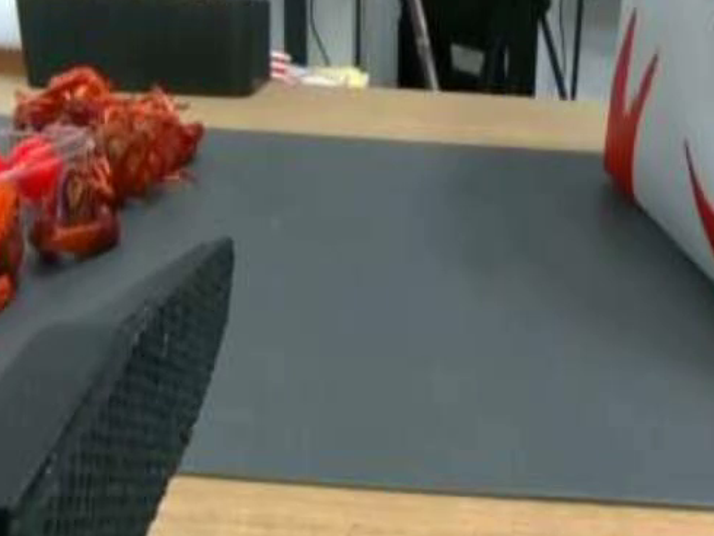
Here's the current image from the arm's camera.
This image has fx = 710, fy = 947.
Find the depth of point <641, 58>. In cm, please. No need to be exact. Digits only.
40
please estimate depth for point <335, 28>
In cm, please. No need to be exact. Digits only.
188
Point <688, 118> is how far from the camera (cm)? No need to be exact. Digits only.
34
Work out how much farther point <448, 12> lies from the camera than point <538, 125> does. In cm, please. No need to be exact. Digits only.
215
